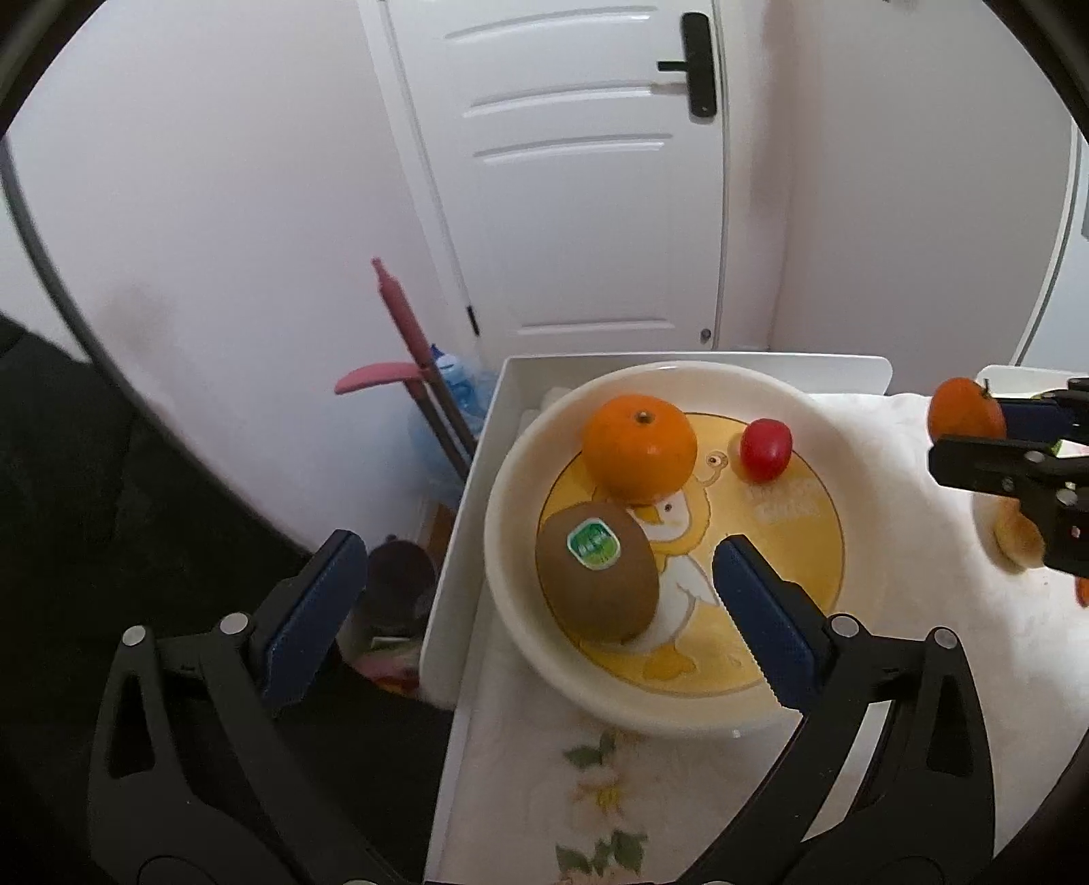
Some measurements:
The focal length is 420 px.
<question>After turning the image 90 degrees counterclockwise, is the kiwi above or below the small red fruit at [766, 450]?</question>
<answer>below</answer>
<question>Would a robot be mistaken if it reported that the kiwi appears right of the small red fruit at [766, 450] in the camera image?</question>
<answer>yes</answer>
